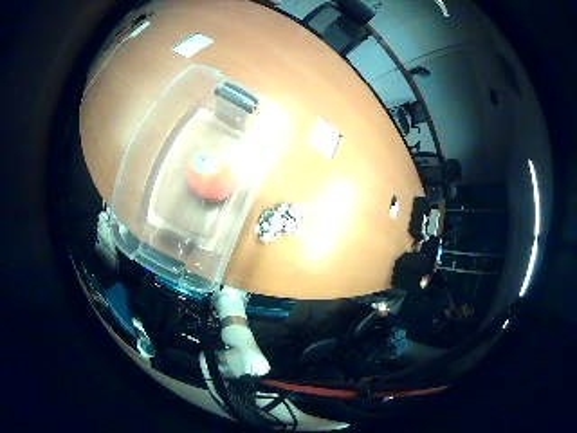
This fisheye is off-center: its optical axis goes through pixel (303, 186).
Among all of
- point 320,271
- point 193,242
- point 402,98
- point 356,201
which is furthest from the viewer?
point 402,98

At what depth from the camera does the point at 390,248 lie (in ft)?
2.96

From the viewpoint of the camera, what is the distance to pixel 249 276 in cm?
40.0

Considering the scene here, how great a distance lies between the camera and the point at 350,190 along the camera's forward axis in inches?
25.97

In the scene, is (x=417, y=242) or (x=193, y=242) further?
(x=417, y=242)

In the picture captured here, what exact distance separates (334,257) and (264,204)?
42.3 centimetres

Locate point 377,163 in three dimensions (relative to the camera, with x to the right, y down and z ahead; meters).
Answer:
(0.476, -0.142, 0.809)

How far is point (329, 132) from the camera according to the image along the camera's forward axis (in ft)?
1.98

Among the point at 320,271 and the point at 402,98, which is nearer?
the point at 320,271

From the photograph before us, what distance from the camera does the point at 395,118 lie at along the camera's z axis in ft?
7.44

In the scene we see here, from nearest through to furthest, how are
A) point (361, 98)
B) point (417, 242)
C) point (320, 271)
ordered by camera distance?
point (320, 271) → point (361, 98) → point (417, 242)

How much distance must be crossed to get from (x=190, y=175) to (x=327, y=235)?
0.55 m

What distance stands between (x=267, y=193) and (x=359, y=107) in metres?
0.77

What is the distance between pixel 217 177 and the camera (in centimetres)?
26.6

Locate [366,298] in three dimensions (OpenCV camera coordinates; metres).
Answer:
(0.961, 1.749, 1.561)

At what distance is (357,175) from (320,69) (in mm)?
634

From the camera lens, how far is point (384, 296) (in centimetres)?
142.3

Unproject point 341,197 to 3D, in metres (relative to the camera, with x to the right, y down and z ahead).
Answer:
(0.175, 0.059, 0.625)

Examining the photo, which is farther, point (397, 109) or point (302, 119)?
point (397, 109)

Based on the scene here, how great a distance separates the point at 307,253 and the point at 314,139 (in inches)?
18.81

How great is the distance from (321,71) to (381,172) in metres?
0.72

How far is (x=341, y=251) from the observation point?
620 mm

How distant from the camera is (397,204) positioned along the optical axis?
0.96 m
